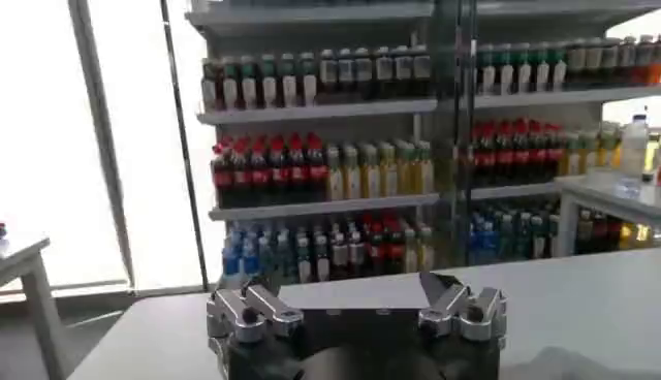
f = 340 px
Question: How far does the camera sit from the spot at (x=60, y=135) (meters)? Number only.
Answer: 1.81

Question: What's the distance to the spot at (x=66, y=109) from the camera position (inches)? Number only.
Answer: 70

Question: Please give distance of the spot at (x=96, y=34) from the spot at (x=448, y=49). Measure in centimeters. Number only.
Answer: 170

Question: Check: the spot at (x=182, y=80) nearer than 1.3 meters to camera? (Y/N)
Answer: N

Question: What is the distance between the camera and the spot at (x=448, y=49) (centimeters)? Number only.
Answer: 118

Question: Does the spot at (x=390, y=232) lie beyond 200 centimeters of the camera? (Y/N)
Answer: N

